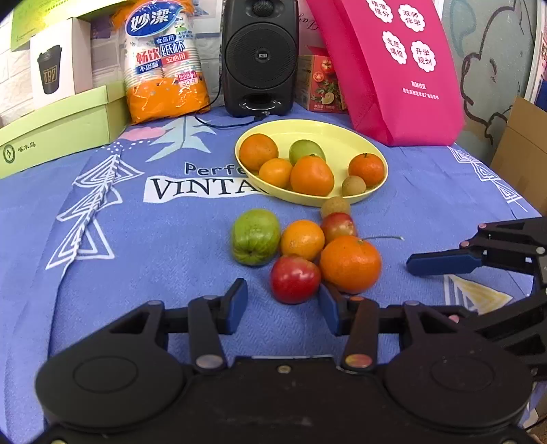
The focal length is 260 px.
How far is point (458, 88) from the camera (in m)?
0.411
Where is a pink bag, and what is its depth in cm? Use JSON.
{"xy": [400, 68], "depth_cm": 35.7}
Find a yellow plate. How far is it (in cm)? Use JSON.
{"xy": [342, 132], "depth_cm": 34.9}
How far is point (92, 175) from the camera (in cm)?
24.7
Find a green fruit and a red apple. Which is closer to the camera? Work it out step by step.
Green fruit: pixel (255, 237), depth ≈ 17.2 cm
Red apple: pixel (295, 279), depth ≈ 14.9 cm
Depths: 14.9 < 17.2
Closer to the camera: red apple
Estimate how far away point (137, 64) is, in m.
0.309
